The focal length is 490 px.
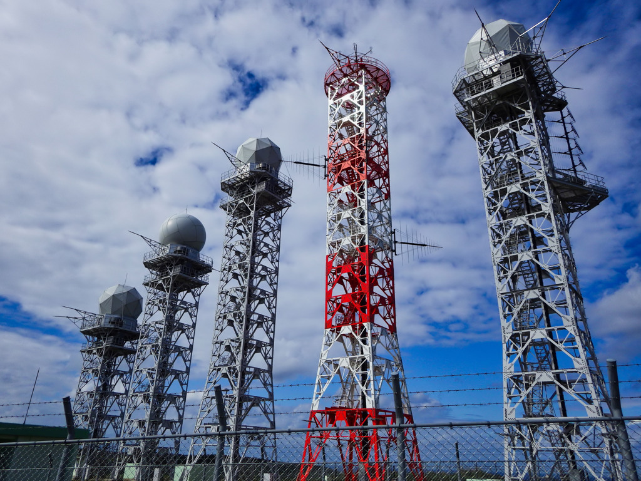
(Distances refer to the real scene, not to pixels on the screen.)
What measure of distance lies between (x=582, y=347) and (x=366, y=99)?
21.1 metres

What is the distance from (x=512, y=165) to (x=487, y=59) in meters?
6.91

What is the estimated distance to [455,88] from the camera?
30.3m

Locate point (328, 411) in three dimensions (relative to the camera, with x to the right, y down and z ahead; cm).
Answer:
(46, 925, 2645)

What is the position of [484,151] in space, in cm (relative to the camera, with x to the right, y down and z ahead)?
(991, -538, 2942)

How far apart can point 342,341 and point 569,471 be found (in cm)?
2218

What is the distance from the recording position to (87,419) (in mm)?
50781

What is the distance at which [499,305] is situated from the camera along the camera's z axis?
25.7 metres

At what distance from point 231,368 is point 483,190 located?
21.9 meters

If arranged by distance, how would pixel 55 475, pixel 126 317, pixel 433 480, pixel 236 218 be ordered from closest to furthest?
1. pixel 433 480
2. pixel 55 475
3. pixel 236 218
4. pixel 126 317

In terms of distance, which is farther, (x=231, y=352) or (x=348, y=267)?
(x=231, y=352)

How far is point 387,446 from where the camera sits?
6.93m

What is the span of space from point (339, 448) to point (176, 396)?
37424mm

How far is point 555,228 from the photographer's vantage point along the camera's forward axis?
25078 millimetres

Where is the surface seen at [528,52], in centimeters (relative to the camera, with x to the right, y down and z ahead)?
(1194, -1079, 2808)

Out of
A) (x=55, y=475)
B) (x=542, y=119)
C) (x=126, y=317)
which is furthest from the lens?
(x=126, y=317)

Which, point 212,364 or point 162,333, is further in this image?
point 162,333

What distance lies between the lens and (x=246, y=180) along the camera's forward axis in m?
41.9

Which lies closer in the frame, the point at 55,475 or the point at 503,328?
the point at 55,475

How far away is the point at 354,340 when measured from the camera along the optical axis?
28.5 meters

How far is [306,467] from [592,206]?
71.9 ft

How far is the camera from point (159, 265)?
47.9m

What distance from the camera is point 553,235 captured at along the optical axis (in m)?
25.2
